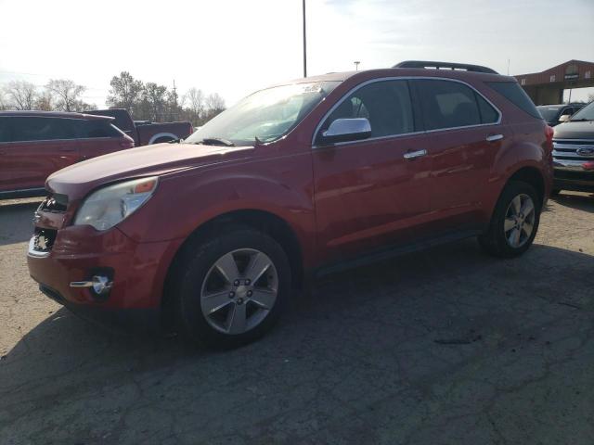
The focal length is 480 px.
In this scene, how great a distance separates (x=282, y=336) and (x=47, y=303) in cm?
211

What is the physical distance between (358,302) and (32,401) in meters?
2.38

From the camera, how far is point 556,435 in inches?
89.4

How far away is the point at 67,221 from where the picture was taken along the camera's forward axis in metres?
2.87

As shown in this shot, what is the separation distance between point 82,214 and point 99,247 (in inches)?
11.0

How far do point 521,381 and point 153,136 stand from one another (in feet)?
43.5

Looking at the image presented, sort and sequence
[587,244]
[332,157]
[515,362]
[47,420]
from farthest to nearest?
[587,244]
[332,157]
[515,362]
[47,420]

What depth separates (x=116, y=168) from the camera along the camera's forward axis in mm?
3113

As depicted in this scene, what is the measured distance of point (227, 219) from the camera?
308 cm

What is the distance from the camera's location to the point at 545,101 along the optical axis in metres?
43.7

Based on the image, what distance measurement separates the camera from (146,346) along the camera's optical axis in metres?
3.26

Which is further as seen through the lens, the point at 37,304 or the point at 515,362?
the point at 37,304

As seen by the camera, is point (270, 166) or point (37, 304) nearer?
point (270, 166)

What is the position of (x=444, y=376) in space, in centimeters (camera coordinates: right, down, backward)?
(86, 90, -279)

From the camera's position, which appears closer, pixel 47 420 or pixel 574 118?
pixel 47 420

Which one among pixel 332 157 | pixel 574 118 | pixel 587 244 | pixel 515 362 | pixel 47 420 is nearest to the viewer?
pixel 47 420

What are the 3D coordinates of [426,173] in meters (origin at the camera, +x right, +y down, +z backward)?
(1.09, -0.41, -4.01)

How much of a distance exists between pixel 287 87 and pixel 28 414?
3.00 meters

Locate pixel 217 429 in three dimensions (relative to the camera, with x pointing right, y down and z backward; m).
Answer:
(-0.39, 1.03, -2.38)

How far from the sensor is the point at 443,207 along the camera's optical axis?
4215mm

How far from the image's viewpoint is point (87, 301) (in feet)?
9.12

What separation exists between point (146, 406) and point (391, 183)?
2367 millimetres

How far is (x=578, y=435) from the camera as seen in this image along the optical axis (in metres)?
2.27
